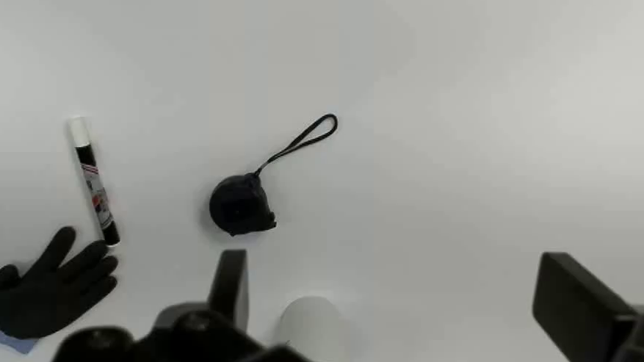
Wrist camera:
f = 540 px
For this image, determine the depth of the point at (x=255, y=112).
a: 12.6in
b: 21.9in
b: 21.9in

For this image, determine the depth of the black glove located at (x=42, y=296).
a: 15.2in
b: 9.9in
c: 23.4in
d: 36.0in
c: 23.4in

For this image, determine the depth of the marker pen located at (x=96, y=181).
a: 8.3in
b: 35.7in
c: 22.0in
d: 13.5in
c: 22.0in

